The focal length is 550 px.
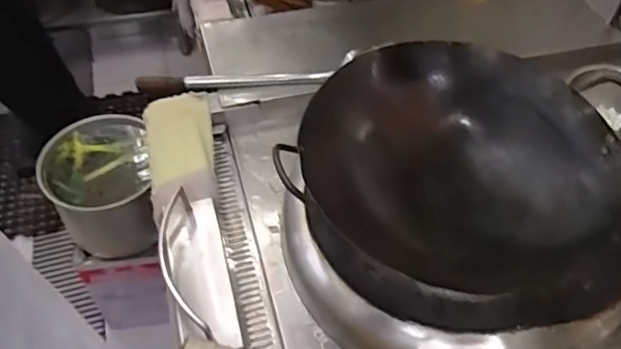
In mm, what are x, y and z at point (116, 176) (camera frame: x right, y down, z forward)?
(-448, 4, 1274)

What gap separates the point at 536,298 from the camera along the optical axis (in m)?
0.701

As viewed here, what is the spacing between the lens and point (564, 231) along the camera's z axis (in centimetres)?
74.9

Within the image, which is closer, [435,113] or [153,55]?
[435,113]

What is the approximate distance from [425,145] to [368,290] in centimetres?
24.7

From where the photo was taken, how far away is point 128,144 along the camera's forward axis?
4.326 feet

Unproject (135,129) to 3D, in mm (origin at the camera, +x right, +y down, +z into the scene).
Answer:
(-434, -111, 1365)

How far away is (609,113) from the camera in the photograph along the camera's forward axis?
1.120m

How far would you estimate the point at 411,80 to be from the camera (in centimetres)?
88.3

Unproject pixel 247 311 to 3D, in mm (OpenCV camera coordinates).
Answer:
(-98, 213, 861)

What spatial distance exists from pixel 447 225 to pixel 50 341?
66.9 centimetres

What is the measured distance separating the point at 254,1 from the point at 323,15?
0.685 feet

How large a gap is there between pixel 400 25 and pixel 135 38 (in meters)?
1.790

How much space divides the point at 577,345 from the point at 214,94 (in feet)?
2.437

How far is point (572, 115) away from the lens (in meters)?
0.832

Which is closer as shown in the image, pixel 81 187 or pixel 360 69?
pixel 360 69

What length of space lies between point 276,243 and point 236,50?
0.573 meters

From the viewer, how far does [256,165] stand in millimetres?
1017

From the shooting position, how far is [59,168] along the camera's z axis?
4.251 ft

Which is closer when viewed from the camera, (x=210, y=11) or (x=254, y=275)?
(x=254, y=275)

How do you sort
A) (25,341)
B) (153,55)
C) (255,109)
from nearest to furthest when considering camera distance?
(25,341) → (255,109) → (153,55)

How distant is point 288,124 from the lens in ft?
3.620

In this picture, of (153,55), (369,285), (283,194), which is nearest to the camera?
(369,285)
